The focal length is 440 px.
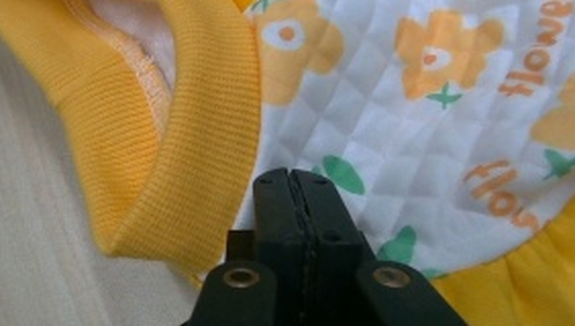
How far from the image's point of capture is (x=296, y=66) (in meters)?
0.099

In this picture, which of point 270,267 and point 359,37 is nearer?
point 270,267

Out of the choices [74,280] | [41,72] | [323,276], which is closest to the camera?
[323,276]

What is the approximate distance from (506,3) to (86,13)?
0.102m

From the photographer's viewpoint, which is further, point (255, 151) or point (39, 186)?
point (39, 186)

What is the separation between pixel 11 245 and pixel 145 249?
0.217ft

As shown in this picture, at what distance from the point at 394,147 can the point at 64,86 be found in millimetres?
76

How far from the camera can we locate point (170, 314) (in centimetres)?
10.1

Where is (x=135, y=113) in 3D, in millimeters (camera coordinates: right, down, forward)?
(-34, -11, 97)

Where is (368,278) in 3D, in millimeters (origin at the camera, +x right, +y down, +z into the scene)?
(12, 18, 70)

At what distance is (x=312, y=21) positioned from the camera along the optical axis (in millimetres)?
100

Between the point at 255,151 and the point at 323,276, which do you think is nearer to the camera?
the point at 323,276

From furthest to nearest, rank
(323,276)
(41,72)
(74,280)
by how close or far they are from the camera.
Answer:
(74,280) > (41,72) > (323,276)

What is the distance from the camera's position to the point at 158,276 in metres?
0.111

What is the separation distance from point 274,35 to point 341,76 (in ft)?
0.060

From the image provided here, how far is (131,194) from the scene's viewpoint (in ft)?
0.297

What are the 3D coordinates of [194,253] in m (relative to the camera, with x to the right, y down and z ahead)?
(-0.020, 0.019, 0.091)

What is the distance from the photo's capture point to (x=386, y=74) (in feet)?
0.364

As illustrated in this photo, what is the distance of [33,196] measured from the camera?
128 millimetres

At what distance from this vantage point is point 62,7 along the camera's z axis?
0.355 ft

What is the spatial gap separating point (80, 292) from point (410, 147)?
94 millimetres

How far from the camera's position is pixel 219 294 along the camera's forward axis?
0.213 ft
